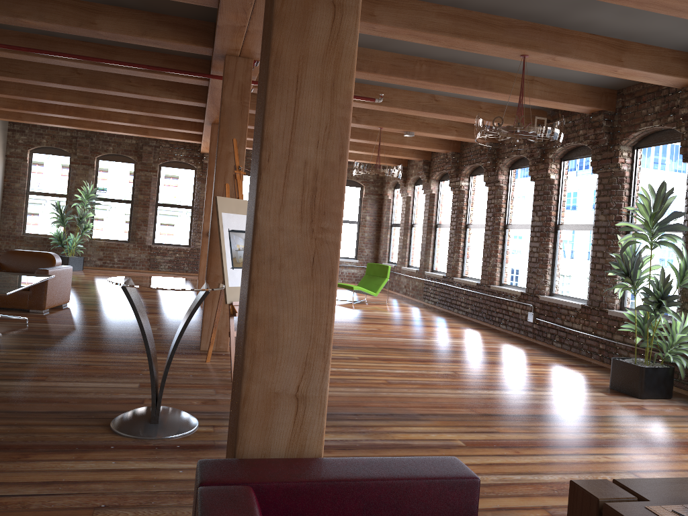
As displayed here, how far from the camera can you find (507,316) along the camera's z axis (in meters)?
9.47

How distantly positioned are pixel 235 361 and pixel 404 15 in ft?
12.8

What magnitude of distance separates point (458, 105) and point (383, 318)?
3.69m

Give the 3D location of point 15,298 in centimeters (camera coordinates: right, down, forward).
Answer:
(-416, 86, 754)

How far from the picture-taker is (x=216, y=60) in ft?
21.1

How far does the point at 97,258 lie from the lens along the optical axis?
14520 millimetres

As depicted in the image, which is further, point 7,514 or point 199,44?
point 199,44

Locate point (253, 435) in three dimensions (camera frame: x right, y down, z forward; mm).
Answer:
(-289, 653, 1901)

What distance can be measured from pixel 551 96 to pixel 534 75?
0.34m

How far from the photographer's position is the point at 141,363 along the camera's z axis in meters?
5.42

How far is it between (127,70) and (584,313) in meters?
6.55

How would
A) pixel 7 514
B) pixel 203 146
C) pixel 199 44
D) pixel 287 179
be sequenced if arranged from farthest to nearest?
pixel 203 146
pixel 199 44
pixel 7 514
pixel 287 179

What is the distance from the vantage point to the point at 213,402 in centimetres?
441

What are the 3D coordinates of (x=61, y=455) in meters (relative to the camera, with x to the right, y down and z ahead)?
(-1.53, 1.21, 3.21)

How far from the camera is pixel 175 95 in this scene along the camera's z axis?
8.87 m

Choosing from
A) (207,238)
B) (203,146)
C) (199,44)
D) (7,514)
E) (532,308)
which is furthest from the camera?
(203,146)

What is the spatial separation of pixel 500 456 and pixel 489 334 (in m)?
5.40

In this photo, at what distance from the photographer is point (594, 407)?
17.1ft

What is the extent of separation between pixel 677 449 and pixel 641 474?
766mm

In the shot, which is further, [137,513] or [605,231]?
[605,231]

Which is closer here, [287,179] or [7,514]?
[287,179]

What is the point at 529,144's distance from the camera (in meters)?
5.88

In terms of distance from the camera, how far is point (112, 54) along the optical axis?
286 inches
